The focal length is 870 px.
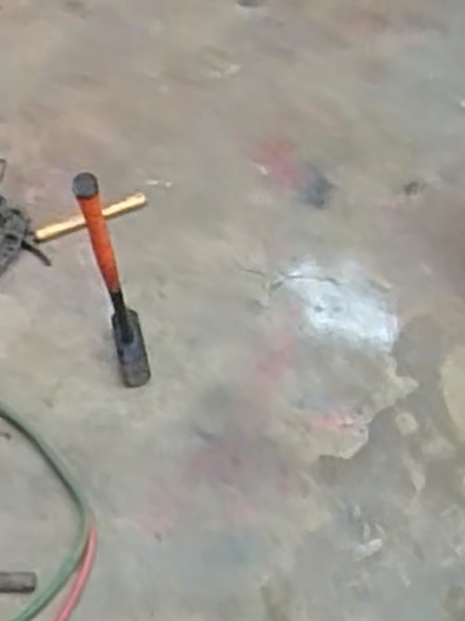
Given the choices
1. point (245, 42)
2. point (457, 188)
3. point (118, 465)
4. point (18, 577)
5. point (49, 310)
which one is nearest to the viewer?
point (18, 577)

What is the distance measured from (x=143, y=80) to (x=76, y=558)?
0.980 metres

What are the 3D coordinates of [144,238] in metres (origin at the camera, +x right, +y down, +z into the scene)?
(-0.154, -0.122, 1.565)

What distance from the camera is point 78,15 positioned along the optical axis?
1.913 meters

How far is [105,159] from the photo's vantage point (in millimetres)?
1679

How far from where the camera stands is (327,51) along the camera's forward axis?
1.876 meters

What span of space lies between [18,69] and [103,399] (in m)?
0.774

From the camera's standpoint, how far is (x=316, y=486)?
125.7 centimetres

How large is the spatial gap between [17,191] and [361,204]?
63.0 centimetres

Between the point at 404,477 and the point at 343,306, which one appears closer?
the point at 404,477

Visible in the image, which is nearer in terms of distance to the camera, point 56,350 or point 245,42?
point 56,350

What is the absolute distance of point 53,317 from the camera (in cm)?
146.4

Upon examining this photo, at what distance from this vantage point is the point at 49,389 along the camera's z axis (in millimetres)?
1381

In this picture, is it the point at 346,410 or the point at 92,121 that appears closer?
the point at 346,410

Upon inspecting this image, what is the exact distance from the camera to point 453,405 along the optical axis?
1.349 meters

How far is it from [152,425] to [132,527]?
6.70 inches

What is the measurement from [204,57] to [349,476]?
0.953 metres

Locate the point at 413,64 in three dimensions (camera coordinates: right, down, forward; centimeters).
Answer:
(37.1, -49.7, 186.2)

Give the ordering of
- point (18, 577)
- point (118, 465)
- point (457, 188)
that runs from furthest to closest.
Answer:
point (457, 188), point (118, 465), point (18, 577)

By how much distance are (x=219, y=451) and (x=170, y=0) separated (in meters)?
1.084

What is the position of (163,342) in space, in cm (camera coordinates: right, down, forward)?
(-11.2, 5.4, 143.0)

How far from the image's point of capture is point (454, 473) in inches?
50.05

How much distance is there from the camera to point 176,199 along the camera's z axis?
1.619 m
